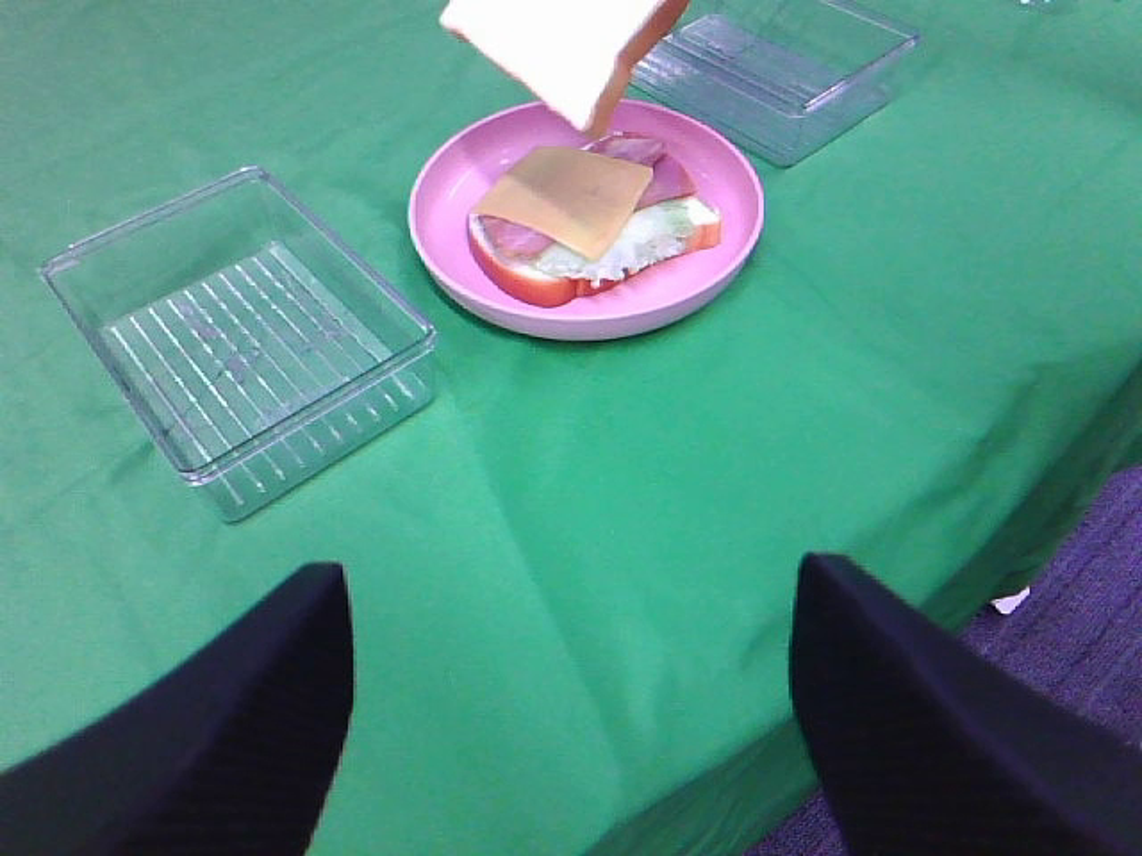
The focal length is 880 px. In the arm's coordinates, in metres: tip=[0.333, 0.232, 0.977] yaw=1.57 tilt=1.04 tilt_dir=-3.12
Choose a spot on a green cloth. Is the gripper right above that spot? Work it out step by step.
Green cloth: pixel (573, 543)
Where the gripper would land: below the picture
Gap right in the picture ≈ -0.001 m
Gap up in the picture ≈ 0.148 m
Picture right, in the arm's axes = (cos(yaw), sin(yaw)) = (cos(1.57), sin(1.57)) = (0.001, 1.000)
Picture up, in the arm's axes = (-sin(yaw), cos(yaw)) = (-1.000, 0.001)
Move = gap right × picture right + gap up × picture up = -0.001 × (0.001, 1.000) + 0.148 × (-1.000, 0.001) = (-0.148, -0.001) m
New position = tip + move = (0.333, 0.232) + (-0.148, -0.001) = (0.185, 0.231) m
Length of the move = √((-0.148)² + (-0.001)²) = 0.148 m
Lined up (within 0.02 m)? 0.148 ≥ 0.02, so no
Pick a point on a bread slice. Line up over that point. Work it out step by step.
Bread slice: pixel (675, 227)
Where the gripper would land: below the picture
Gap right in the picture ≈ 0.060 m
Gap up in the picture ≈ 0.344 m
Picture right, in the arm's axes = (cos(yaw), sin(yaw)) = (cos(1.57), sin(1.57)) = (0.001, 1.000)
Picture up, in the arm's axes = (-sin(yaw), cos(yaw)) = (-1.000, 0.001)
Move = gap right × picture right + gap up × picture up = 0.060 × (0.001, 1.000) + 0.344 × (-1.000, 0.001) = (-0.344, 0.060) m
New position = tip + move = (0.333, 0.232) + (-0.344, 0.060) = (-0.011, 0.292) m
Length of the move = √((-0.344)² + 0.060²) = 0.349 m
Lined up before the move (within 0.02 m)? 0.349 ≥ 0.02, so no
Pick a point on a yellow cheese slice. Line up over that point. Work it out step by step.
Yellow cheese slice: pixel (577, 195)
Where the gripper would land: below the picture
Gap right in the picture ≈ 0.003 m
Gap up in the picture ≈ 0.365 m
Picture right, in the arm's axes = (cos(yaw), sin(yaw)) = (cos(1.57), sin(1.57)) = (0.001, 1.000)
Picture up, in the arm's axes = (-sin(yaw), cos(yaw)) = (-1.000, 0.001)
Move = gap right × picture right + gap up × picture up = 0.003 × (0.001, 1.000) + 0.365 × (-1.000, 0.001) = (-0.365, 0.003) m
New position = tip + move = (0.333, 0.232) + (-0.365, 0.003) = (-0.032, 0.235) m
Length of the move = √((-0.365)² + 0.003²) = 0.365 m
Lined up before the move (within 0.02 m)? 0.365 ≥ 0.02, so no
